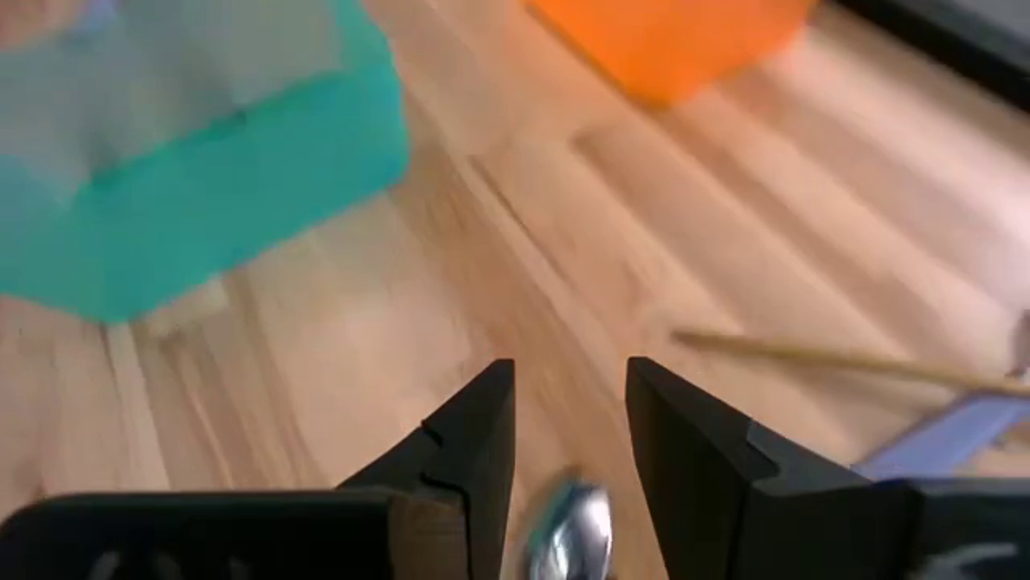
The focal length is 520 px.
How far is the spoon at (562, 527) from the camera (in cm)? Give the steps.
True size ≈ 2.8 cm
Edge pixels: (531, 527), (610, 527)
Size in the image = 610 - 531 = 79 px
Distance from the camera = focal length * true size / size in the image = 520 * 2.8 / 79 = 18.4 cm
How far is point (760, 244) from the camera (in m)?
0.232
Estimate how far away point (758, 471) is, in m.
0.061
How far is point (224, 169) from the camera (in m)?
0.203
